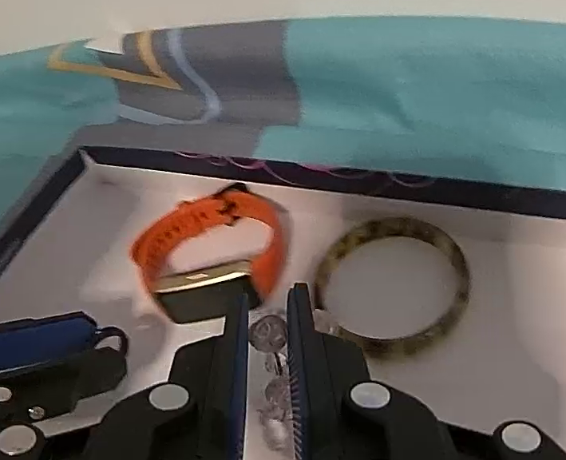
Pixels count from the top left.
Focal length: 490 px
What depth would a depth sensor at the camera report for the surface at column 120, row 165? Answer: about 10.6 inches
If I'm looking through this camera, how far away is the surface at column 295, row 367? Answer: about 3.6 inches
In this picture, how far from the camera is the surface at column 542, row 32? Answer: about 8.1 inches
